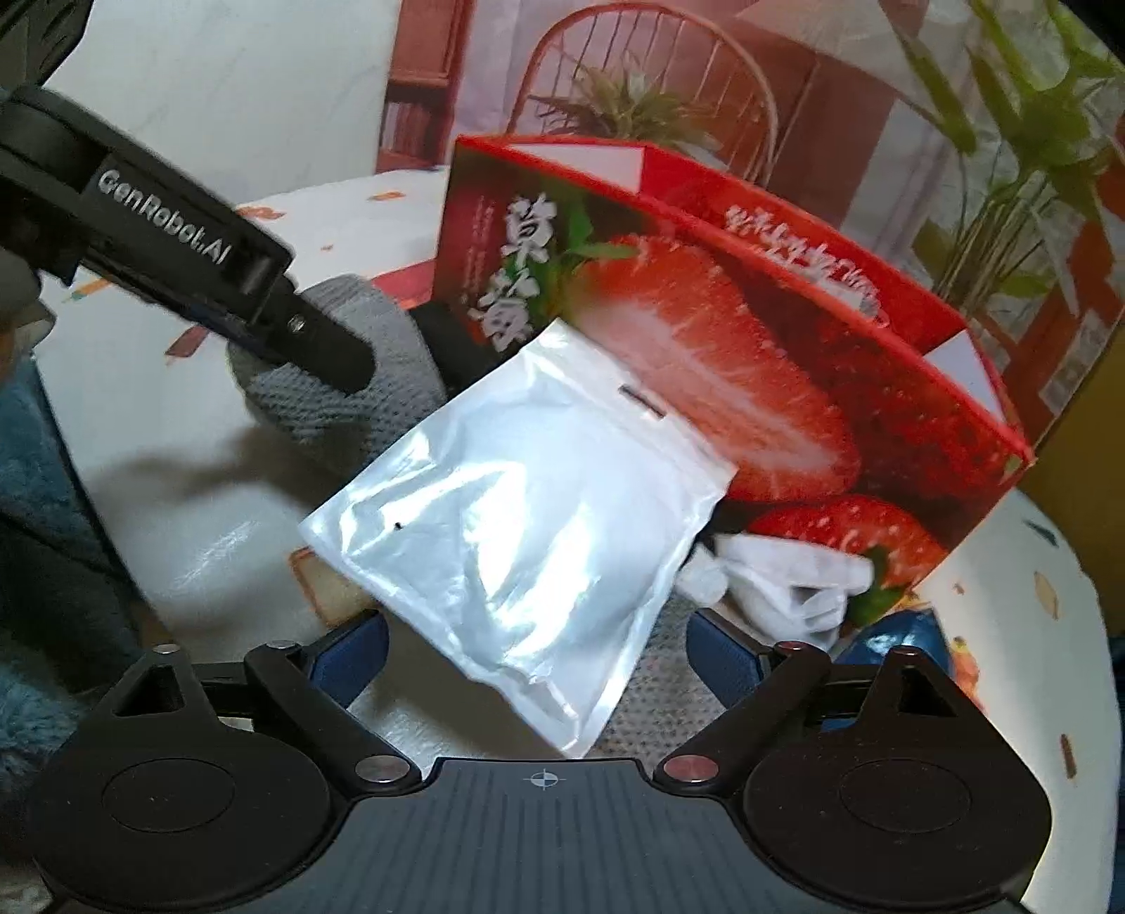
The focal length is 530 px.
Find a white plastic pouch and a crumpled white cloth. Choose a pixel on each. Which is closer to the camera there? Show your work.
White plastic pouch: at (534, 533), depth: about 16.7 cm
Crumpled white cloth: at (787, 576), depth: about 20.7 cm
Compare the depths: 16.7 < 20.7
Closer to the camera: white plastic pouch
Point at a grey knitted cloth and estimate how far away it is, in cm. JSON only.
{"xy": [337, 415], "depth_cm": 18.4}
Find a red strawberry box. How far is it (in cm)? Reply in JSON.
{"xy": [739, 351], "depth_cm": 20.0}
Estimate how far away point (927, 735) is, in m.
0.053
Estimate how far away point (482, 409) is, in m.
0.194
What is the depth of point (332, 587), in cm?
18.6
